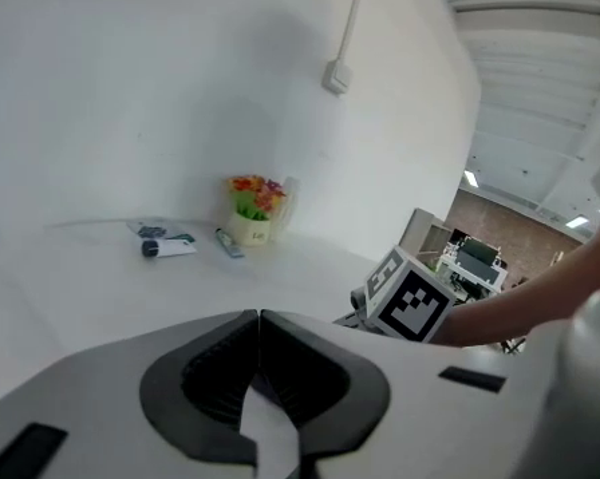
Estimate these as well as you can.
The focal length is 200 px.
Seen from the camera, the spot at (185, 173) lies at a depth of 455 mm.
Seen from the camera, of the spot at (145, 198) and the spot at (184, 268) the further one is the spot at (145, 198).
In the real scene, the spot at (343, 38) and the spot at (244, 90) are separated by 435 mm, point to point.
The spot at (244, 90) appears at a camera distance of 437 mm.
The spot at (237, 48) and the spot at (217, 229) sit about 500 mm from each other.
The spot at (237, 48) is at a depth of 368 mm.
From the lens, the spot at (217, 229) is about 525 mm away.
